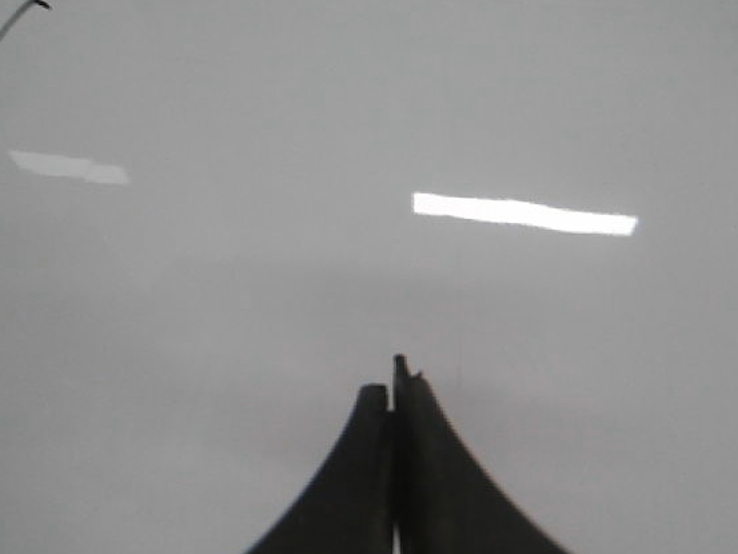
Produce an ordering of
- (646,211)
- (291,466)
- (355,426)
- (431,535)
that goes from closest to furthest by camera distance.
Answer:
(431,535), (355,426), (646,211), (291,466)

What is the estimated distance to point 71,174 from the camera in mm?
353

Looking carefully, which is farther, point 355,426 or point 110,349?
point 110,349

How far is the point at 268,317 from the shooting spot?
0.339 meters

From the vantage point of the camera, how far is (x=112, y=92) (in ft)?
1.142

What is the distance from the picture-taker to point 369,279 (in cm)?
33.0

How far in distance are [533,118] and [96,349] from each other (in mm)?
254

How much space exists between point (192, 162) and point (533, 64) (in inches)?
7.03

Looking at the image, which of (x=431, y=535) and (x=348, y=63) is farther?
(x=348, y=63)

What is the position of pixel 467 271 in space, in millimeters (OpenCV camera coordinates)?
(49, -3, 323)

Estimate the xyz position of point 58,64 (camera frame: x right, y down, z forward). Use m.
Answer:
(-0.165, -0.113, 0.352)

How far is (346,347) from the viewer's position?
33.3cm

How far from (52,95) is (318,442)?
9.06 inches

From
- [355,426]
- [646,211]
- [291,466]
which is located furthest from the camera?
[291,466]

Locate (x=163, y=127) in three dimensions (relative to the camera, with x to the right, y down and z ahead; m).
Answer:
(-0.107, -0.078, 0.344)

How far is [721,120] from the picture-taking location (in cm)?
30.6

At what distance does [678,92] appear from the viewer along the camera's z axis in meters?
0.308

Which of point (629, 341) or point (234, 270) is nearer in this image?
point (629, 341)

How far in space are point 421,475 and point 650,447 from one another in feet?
0.875

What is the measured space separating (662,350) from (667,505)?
0.072 m

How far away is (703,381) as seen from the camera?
31.0cm

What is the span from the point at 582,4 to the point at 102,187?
0.853 feet

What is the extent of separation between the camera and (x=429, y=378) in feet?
1.076
